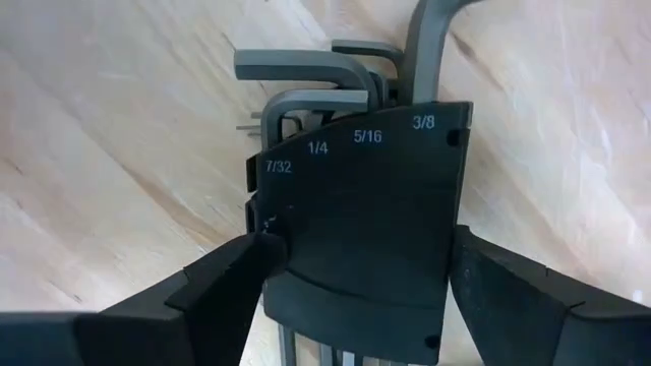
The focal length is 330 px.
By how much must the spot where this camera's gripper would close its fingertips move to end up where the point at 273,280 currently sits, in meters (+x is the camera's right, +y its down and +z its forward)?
(-0.028, 0.013, 0.001)

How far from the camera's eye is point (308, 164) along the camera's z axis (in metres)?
0.099

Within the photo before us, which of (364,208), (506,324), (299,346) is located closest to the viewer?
(506,324)

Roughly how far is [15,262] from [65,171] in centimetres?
4.6

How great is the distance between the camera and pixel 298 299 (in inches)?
4.35

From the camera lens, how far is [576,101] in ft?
0.346

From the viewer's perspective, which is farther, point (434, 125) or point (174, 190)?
point (174, 190)

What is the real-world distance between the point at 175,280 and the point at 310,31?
0.264 ft

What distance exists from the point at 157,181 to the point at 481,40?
0.388 ft

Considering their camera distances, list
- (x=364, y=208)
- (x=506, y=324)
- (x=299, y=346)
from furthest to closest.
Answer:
(x=299, y=346), (x=364, y=208), (x=506, y=324)

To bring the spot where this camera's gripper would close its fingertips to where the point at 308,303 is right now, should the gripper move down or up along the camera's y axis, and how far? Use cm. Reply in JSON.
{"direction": "down", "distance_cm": 2.0}

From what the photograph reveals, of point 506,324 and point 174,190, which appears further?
point 174,190

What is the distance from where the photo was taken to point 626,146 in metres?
0.110

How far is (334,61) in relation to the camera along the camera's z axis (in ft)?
0.307

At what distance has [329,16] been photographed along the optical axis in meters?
0.101

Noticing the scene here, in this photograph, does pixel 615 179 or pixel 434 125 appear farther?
pixel 615 179

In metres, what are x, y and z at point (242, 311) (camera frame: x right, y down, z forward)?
(-0.021, 0.032, 0.083)

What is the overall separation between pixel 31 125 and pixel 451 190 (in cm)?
13.8

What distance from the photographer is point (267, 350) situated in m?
0.136

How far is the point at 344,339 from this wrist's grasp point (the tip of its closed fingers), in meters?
0.033

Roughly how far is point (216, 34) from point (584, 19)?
4.46 inches

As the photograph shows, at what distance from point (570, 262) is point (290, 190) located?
10.9cm

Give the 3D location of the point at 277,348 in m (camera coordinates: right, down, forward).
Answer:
(-0.021, 0.067, 0.136)

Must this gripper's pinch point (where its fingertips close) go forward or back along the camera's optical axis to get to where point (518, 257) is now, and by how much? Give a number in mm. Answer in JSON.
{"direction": "back", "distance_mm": 29}

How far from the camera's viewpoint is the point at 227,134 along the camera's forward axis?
0.113 m

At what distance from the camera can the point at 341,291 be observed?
10.6 cm

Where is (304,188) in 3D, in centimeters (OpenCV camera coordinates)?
(-0.7, 0.1, 10.1)
